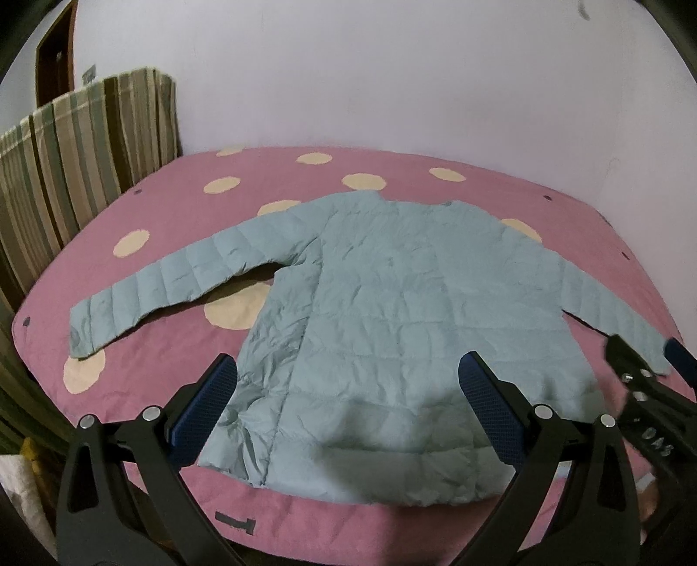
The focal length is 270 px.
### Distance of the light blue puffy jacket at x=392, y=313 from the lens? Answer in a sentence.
Looking through the camera, the light blue puffy jacket at x=392, y=313 is about 0.313 m away.

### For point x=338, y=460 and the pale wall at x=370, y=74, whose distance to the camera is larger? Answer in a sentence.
Of the two, point x=338, y=460 and the pale wall at x=370, y=74, the farther is the pale wall at x=370, y=74.

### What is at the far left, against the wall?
It is a striped cloth in brown, beige and grey-green tones.

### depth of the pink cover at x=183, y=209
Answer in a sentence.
The camera depth at the pink cover at x=183, y=209 is 0.525 m.

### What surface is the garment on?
It is on a pink cover with cream dots, which looks like a bed.

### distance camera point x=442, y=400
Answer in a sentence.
Point x=442, y=400 lies at roughly 0.237 m from the camera.

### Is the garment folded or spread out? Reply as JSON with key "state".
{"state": "spread out"}

